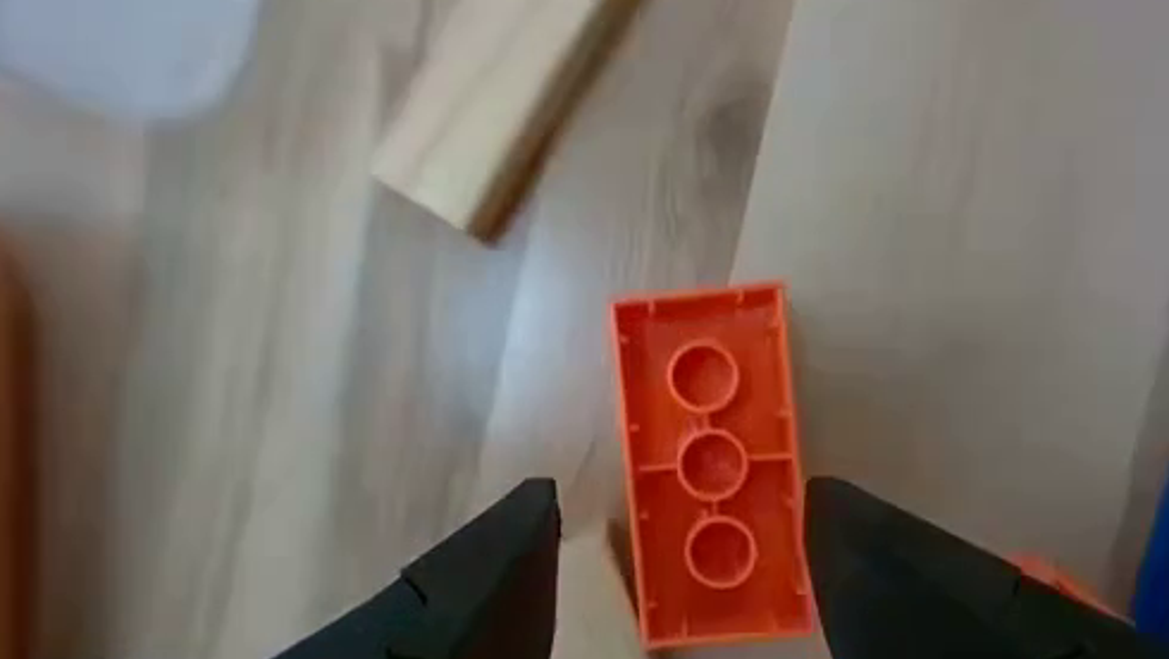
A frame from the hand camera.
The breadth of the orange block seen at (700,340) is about 31 millimetres.
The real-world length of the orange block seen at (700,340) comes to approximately 64 millimetres.
